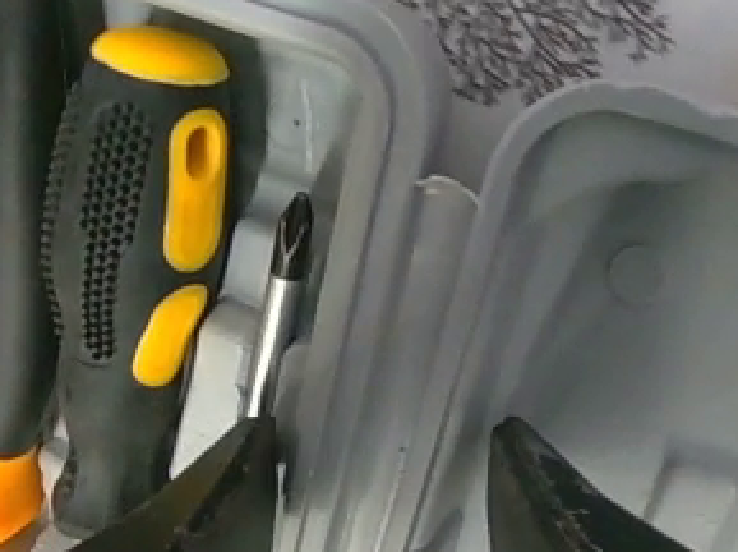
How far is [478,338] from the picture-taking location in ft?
0.454

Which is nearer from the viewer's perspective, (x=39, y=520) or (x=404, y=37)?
(x=404, y=37)

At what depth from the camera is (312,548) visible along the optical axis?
16.0cm

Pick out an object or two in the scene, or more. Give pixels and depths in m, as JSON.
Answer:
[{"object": "trays", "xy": [404, 433], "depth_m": 0.145}, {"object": "black-and-yellow screwdriver", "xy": [136, 267], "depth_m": 0.138}]

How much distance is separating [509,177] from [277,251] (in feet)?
0.118

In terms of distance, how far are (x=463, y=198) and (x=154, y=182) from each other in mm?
40

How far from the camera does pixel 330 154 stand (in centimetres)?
14.1

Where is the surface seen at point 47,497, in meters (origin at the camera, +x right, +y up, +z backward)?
(-0.056, -0.039, -0.173)

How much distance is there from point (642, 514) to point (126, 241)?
8.3 cm

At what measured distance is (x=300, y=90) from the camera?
0.140 m

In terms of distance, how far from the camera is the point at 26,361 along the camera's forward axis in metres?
0.154

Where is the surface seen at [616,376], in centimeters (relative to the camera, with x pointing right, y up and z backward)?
(3.5, -1.4, -13.8)

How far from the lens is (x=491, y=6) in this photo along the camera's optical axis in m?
0.134

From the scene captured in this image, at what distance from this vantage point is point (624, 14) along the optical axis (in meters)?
0.128

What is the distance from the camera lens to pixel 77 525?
0.542 feet

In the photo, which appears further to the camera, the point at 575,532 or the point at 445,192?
the point at 445,192

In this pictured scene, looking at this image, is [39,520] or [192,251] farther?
[39,520]

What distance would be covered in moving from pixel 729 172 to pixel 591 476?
50mm
